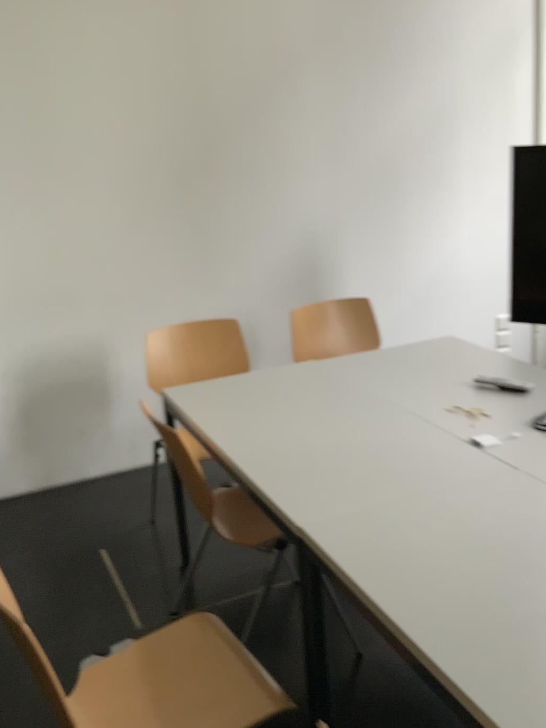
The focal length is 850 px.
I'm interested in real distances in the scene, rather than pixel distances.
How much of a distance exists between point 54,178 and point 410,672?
2.52m

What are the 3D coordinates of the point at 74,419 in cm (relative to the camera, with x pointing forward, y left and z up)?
(404, 94, -26)

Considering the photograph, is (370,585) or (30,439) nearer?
(370,585)

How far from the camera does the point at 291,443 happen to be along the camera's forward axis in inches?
94.3

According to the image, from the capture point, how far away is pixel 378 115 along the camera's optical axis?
4.32m

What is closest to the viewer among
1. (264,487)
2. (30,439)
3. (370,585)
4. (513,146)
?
(370,585)

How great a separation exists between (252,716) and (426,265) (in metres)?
3.29

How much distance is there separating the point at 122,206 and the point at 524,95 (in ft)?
7.67

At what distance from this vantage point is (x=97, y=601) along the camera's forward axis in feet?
9.90

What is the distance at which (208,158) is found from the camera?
4.01 m

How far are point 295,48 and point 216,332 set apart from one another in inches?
60.4

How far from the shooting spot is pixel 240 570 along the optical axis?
3.16 metres

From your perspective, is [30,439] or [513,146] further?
[513,146]

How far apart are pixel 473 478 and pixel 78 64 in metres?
2.60

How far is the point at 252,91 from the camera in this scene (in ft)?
13.2

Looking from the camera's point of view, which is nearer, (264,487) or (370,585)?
(370,585)

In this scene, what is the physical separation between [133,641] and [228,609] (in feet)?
2.81

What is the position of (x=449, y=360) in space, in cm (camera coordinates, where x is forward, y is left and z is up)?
(303, -63, 1)

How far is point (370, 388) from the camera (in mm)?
2814

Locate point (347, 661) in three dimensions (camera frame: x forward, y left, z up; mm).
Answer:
(2604, -225, -901)

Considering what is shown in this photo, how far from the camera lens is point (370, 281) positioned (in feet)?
14.9

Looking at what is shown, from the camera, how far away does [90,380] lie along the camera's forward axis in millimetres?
4024

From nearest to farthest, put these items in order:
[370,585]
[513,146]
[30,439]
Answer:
[370,585] → [30,439] → [513,146]
